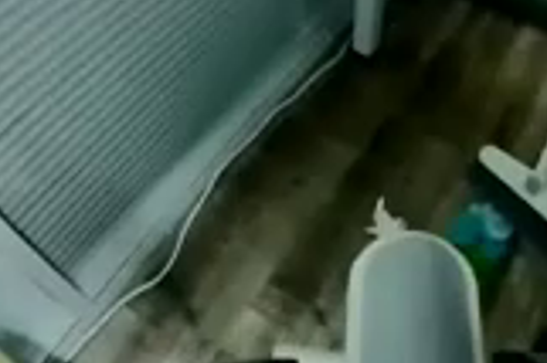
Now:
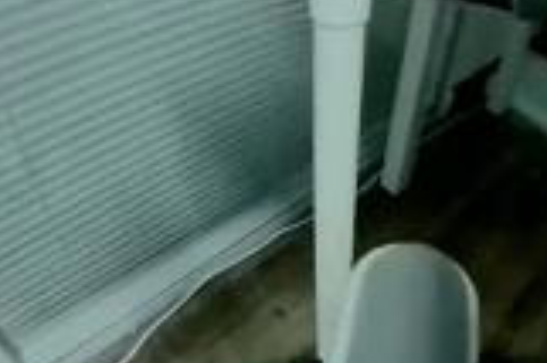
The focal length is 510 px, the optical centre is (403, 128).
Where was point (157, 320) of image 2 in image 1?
[191, 214]
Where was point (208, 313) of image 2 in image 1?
[235, 197]
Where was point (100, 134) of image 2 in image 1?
[112, 46]
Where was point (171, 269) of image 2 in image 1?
[195, 162]
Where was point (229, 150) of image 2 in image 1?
[221, 40]
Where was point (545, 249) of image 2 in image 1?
[511, 81]
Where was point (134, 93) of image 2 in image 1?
[135, 0]
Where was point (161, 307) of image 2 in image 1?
[192, 200]
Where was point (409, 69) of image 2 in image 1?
out of view
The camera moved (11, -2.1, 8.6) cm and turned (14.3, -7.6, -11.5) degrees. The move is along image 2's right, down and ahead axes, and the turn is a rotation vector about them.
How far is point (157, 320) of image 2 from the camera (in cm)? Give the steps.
Same point in image 1: (191, 214)
Lens distortion: too large to triangulate
Estimated depth ≈ 86.1 cm
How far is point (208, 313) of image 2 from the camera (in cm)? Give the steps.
Same point in image 1: (235, 197)
Lens distortion: too large to triangulate
Estimated depth ≈ 89.7 cm
